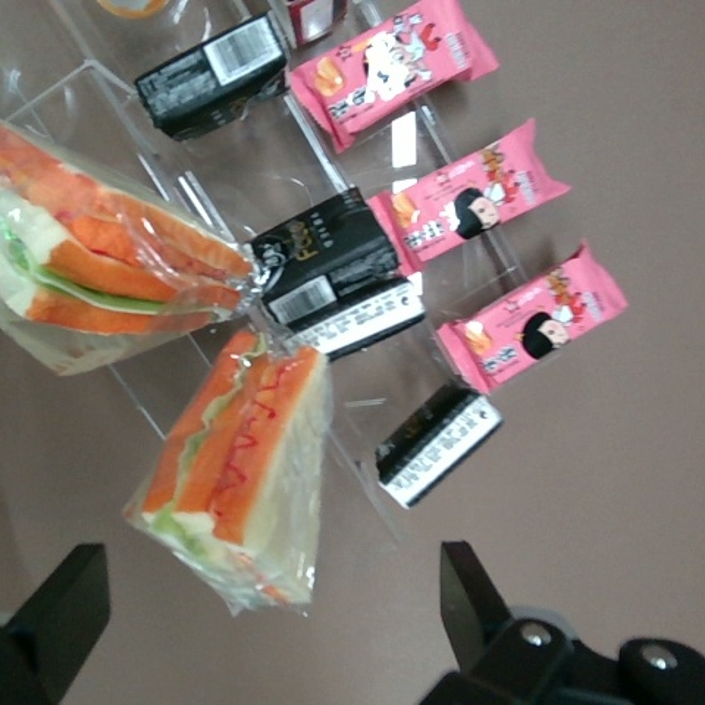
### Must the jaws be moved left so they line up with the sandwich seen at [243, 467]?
yes

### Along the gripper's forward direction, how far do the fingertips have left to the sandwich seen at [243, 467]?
~5.3 cm

